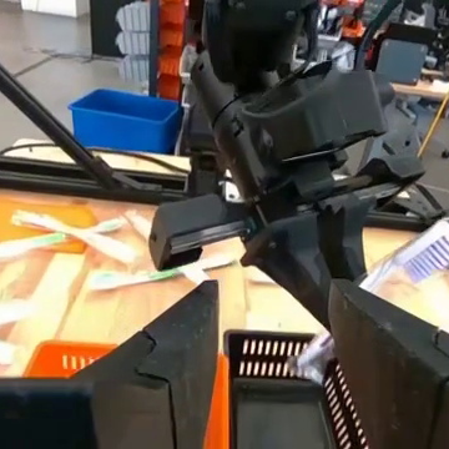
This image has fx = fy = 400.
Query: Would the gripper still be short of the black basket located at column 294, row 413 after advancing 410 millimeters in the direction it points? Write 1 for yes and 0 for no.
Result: 0
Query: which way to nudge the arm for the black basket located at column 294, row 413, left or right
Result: I'd say right.
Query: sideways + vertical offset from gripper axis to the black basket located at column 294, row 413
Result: Move 43 millimeters to the right and 224 millimeters down.
